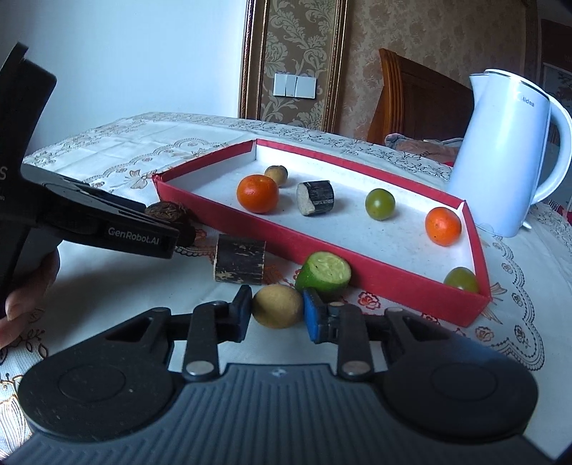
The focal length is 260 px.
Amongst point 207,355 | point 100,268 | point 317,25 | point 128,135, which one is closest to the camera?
point 207,355

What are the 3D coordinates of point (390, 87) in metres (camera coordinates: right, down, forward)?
(0.508, -0.621, 1.003)

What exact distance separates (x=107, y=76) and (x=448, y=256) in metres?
1.174

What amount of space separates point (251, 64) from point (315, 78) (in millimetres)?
274

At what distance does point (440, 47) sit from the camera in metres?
1.063

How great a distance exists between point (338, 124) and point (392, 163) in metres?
0.743

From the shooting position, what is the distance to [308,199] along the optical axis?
0.260 meters

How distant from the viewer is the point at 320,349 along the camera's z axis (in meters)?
0.150

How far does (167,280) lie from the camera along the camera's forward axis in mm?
186

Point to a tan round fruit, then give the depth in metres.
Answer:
[276, 311], 0.130 metres

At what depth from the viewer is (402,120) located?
107.9 centimetres

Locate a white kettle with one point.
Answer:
(511,157)

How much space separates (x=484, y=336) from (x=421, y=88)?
132.6 cm

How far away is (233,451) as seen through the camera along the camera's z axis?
3.3 centimetres

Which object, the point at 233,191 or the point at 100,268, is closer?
the point at 100,268

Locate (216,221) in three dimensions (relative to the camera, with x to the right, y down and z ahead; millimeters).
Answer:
(-54, -4, 233)

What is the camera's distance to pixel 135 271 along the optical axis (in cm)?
18.8

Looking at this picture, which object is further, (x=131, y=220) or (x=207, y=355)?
(x=131, y=220)

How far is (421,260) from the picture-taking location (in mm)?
227

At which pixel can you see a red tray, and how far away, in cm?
[357, 277], 18.7 cm
